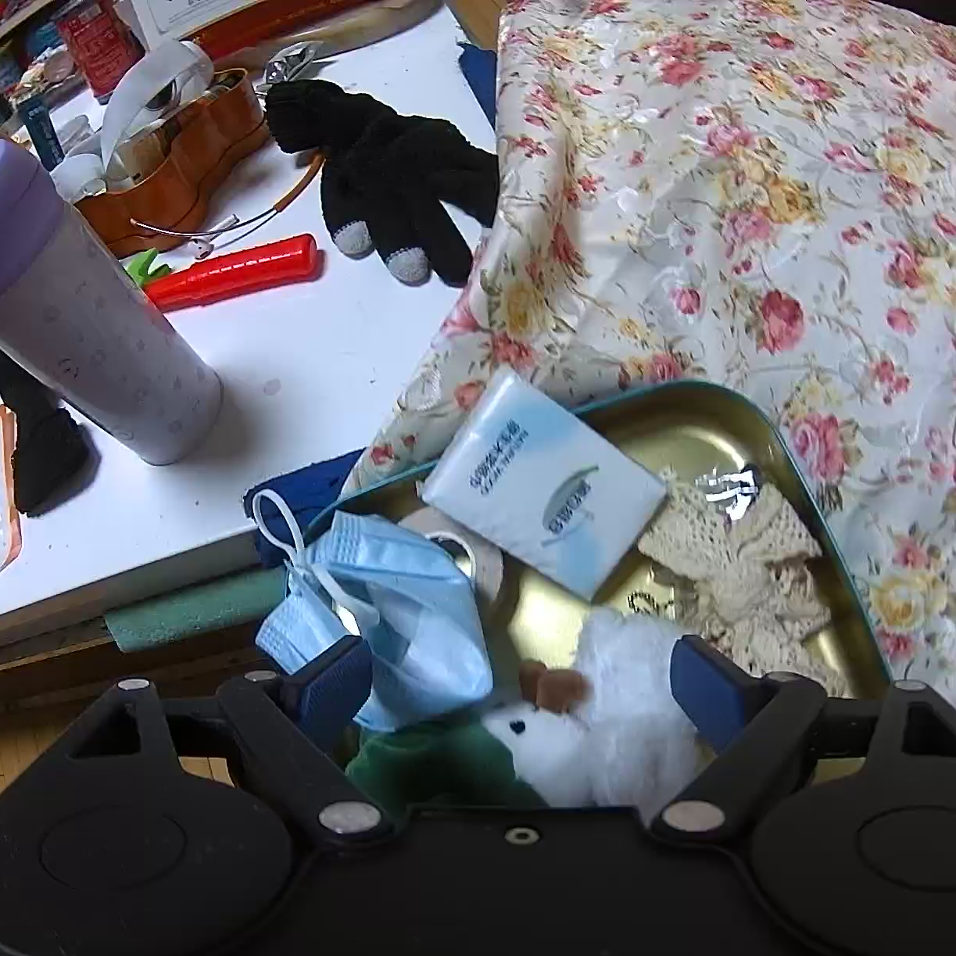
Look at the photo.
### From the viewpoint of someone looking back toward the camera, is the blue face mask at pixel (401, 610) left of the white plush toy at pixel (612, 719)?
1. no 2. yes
1

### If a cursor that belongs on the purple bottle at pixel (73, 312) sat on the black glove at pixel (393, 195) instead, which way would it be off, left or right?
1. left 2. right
2

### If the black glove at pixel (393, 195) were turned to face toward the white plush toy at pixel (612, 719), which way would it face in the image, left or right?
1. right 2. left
1

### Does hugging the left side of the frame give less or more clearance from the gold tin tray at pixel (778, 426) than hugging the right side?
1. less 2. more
2

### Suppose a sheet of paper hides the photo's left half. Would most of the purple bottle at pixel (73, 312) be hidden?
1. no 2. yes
2

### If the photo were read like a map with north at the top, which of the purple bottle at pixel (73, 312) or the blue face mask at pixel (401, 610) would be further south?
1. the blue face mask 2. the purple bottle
1

